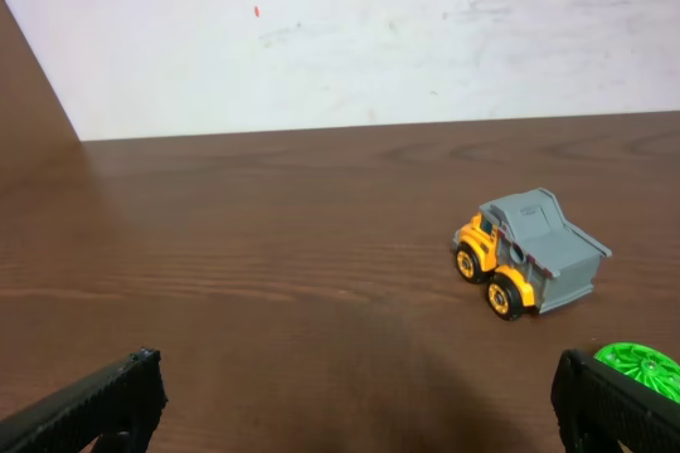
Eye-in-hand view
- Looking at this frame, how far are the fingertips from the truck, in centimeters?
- Approximately 20.6 cm.
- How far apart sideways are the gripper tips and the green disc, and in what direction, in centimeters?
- Around 16.7 cm right.
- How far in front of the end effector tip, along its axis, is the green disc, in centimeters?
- 10.4 cm or so.
